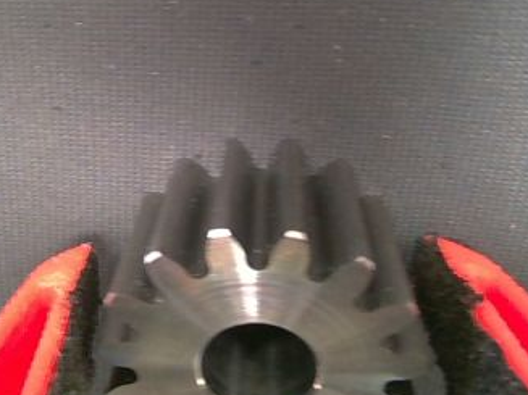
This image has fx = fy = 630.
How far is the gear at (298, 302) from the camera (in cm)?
8.0
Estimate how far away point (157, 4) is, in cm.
8.5
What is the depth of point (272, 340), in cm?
8.8
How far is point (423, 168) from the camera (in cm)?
9.2
